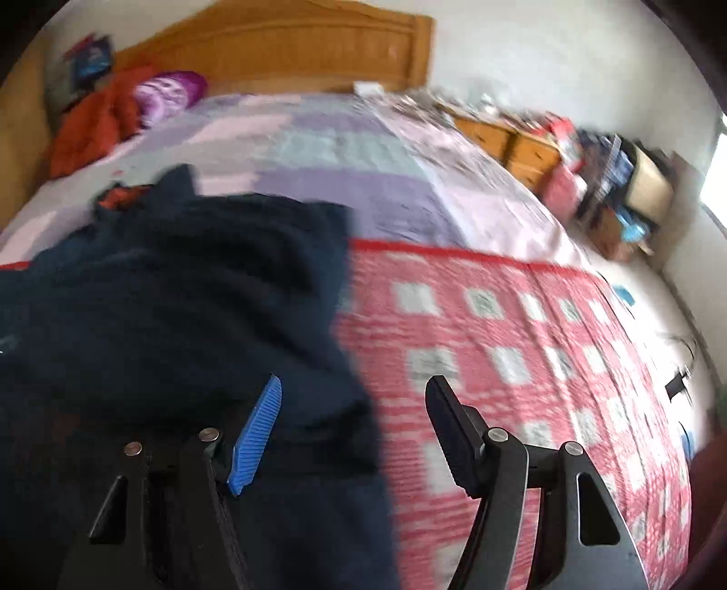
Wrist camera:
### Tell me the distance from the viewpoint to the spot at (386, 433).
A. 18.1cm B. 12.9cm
A. 18.1cm

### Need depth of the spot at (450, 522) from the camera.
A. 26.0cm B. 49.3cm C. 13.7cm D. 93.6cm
C. 13.7cm

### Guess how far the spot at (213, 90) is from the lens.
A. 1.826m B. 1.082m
B. 1.082m

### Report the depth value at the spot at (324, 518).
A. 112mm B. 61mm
A. 112mm

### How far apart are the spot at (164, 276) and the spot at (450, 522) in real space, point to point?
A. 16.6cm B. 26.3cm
B. 26.3cm

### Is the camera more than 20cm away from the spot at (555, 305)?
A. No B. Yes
B. Yes

